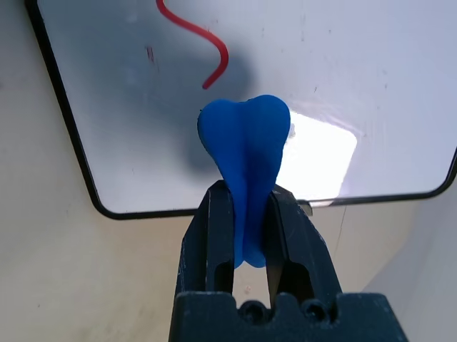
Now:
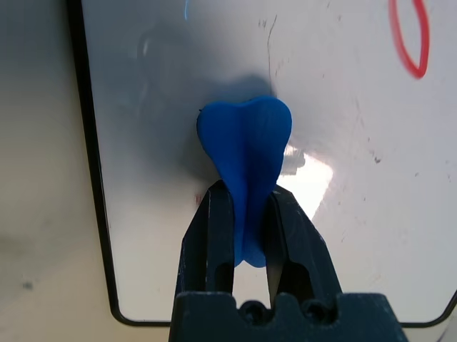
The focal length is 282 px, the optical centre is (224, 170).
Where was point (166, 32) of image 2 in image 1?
out of view
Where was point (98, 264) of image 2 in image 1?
[70, 148]
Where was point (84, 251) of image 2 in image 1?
[52, 131]
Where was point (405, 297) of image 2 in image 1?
[399, 162]
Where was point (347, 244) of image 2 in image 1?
[321, 96]
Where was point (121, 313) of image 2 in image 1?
[104, 206]
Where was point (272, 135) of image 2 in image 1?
on the gripper
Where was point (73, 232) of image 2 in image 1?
[37, 109]
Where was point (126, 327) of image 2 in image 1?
[111, 223]
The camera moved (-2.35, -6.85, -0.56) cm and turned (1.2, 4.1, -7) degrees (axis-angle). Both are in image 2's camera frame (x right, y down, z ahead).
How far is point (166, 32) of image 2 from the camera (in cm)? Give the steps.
Same point in image 1: out of view, so can't triangulate
Estimated depth ≈ 10.7 cm
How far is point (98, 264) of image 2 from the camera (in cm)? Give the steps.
Same point in image 1: (70, 148)
Lens distortion: small
Without the rotation = (70, 148) rotated by (-1.2, -4.1, 7) degrees = (47, 132)
Parallax in y = 132 − 264 = -132 px
Pixels from centre = 132 − 170 = -38 px
Depth = (focal length × move down − pixels from centre × move ahead) / parallax = (282 × (-6.85) − (-38) × (-0.56)) / (-132) = (-1931.7 − 21.28) / (-132) = -1952.98 / (-132) = 14.8 cm
